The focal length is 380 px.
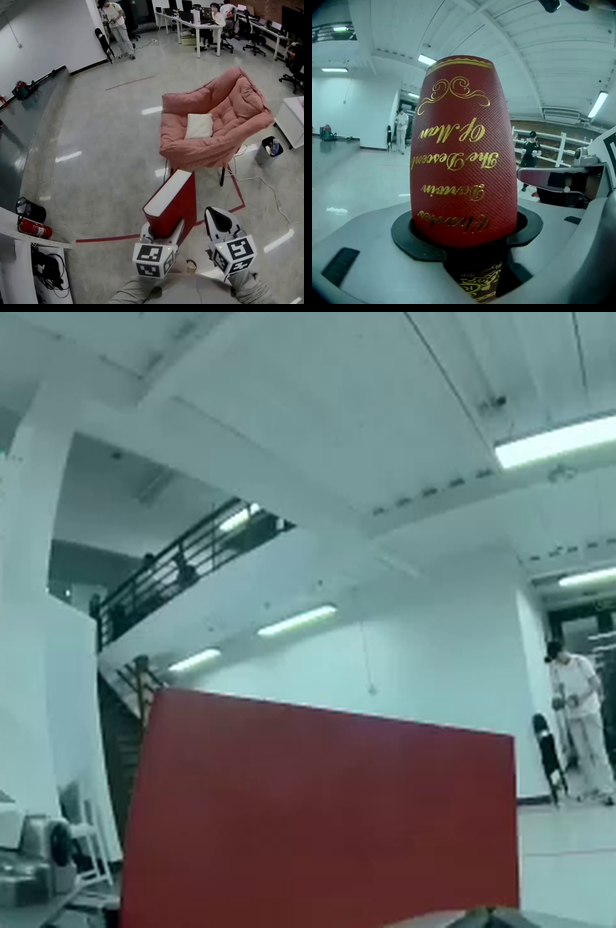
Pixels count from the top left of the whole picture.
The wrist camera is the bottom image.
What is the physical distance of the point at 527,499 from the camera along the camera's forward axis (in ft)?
9.885

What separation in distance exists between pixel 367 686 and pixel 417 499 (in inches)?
85.69

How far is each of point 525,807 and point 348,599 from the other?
3131mm

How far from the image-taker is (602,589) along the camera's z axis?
403.0 centimetres

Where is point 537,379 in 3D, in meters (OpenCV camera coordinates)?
(1.018, -1.332, 1.721)

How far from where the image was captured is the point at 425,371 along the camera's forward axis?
202.2 cm

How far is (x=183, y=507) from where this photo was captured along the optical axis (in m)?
4.780

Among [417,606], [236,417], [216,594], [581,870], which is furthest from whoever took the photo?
[216,594]

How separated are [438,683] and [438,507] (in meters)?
1.828

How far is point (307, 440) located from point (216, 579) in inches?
94.99

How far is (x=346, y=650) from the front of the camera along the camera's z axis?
4.724 m

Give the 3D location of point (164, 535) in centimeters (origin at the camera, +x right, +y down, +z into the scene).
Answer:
(-179.2, -105.7, 530.9)

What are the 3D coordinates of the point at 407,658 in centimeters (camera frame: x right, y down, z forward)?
(105.0, 39.6, 417.8)

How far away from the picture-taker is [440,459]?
8.857ft

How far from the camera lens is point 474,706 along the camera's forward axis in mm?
3588

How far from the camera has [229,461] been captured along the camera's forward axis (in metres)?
2.656

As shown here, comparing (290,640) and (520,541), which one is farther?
(290,640)

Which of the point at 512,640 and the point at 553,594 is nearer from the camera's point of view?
the point at 512,640

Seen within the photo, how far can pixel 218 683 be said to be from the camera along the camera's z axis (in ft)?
19.846

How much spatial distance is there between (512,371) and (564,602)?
11.723 feet

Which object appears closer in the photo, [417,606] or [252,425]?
[252,425]

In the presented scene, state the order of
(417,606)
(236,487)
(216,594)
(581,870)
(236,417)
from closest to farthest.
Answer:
1. (581,870)
2. (236,417)
3. (236,487)
4. (417,606)
5. (216,594)

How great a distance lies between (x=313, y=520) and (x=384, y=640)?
1.768 m
